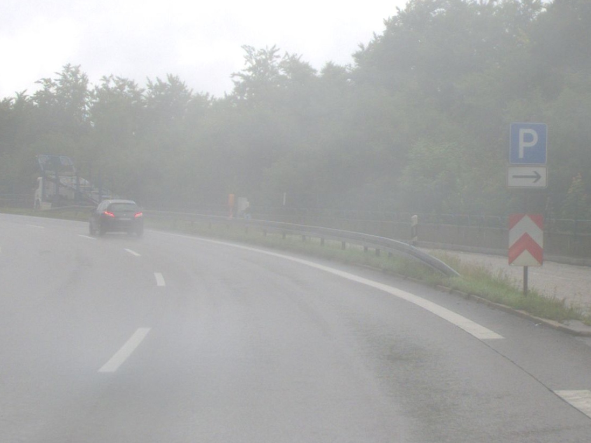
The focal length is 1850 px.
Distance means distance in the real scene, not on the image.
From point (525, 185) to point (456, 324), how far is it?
2234 millimetres

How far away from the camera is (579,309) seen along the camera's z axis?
75.5 feet

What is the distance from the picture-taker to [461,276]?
109 ft

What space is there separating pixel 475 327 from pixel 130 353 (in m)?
8.97

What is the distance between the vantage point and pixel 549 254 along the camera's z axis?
1046 inches

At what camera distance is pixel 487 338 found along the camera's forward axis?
2666 cm

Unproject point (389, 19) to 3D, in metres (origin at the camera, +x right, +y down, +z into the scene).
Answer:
(1.36, -2.90, 26.71)

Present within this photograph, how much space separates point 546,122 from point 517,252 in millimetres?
1905

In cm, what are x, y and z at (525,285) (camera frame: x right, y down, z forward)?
(332, 91, 2659)

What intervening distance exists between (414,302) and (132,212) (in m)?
47.4

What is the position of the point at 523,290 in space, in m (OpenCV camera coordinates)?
(3.33, 1.00, 26.76)

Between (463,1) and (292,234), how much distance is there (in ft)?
13.7

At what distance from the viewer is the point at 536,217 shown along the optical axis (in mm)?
26630

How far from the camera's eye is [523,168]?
86.8ft

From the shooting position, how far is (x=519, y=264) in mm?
26660

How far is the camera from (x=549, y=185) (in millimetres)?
26576

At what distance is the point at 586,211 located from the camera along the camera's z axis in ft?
86.9
